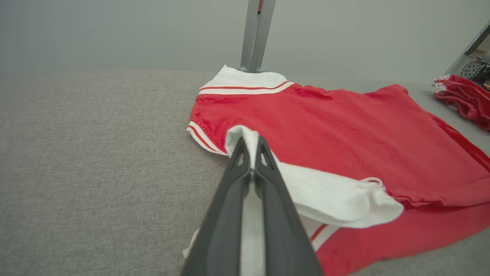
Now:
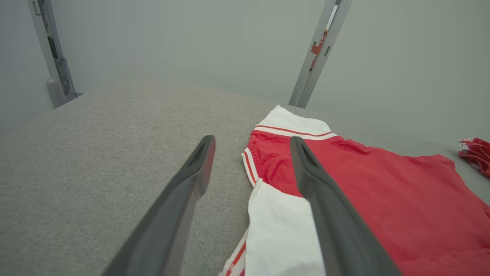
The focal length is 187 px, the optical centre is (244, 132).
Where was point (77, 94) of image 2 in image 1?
out of view
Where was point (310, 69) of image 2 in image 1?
[258, 12]
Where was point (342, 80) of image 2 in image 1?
[298, 23]
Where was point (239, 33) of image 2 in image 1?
out of view
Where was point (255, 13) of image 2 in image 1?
out of view
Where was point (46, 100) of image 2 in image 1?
out of view
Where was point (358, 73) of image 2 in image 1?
[315, 12]
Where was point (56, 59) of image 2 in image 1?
out of view
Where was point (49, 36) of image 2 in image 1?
out of view
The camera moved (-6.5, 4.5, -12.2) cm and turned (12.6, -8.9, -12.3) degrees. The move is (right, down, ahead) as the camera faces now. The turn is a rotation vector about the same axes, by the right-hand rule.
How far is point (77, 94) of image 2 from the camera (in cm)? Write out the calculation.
Same point in image 1: out of view, so can't triangulate
Depth by eye ~ 82.9 cm
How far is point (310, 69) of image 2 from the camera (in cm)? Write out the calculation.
Same point in image 1: (258, 12)
Lens distortion: small
With the camera's turn undone = (258, 12) rotated by (-12.6, 8.9, 12.3) degrees = (304, 69)
Parallax in x = 304 - 310 = -6 px, too small to triangulate
Depth by eye ~ 72.1 cm
